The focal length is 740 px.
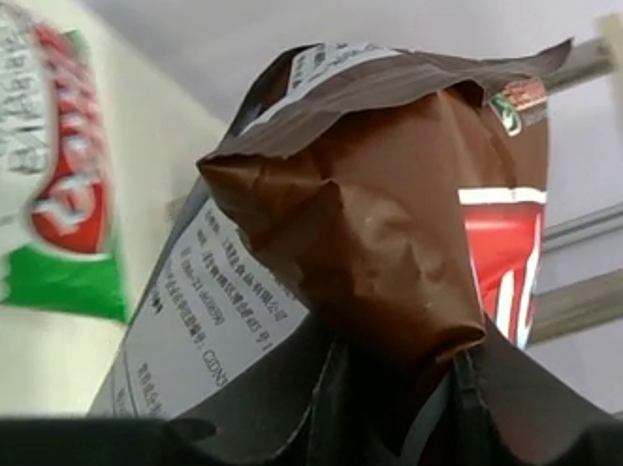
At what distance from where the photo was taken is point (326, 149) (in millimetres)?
103

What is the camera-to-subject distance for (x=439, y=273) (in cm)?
10.4

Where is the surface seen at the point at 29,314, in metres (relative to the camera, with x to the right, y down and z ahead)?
(-0.147, 0.043, 0.414)

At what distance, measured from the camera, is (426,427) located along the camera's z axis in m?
0.103

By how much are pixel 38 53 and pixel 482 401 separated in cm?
31.8

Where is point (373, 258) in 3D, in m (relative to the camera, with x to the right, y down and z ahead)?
(0.009, 0.003, 0.100)

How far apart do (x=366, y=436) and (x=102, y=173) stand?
0.923 ft

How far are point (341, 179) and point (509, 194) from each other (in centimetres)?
4.3

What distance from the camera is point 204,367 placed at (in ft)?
0.452

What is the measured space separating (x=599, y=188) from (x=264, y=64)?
534mm

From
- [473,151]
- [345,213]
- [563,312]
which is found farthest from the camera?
[563,312]

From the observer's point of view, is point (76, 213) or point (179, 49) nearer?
point (76, 213)

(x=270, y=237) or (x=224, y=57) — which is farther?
(x=224, y=57)

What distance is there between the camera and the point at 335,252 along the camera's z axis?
10.0 cm

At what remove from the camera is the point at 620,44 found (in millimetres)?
433

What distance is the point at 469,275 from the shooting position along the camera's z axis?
10.7 cm

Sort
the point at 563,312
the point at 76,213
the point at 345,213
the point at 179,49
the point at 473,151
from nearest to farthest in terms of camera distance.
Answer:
the point at 345,213
the point at 473,151
the point at 76,213
the point at 563,312
the point at 179,49

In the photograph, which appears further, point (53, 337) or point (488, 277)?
point (53, 337)

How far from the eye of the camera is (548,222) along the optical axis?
3.399 ft

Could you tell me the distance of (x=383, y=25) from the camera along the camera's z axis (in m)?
0.628

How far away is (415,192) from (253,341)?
44 mm

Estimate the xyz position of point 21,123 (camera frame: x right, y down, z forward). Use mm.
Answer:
(-118, -46, 318)

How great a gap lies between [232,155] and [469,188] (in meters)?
0.040
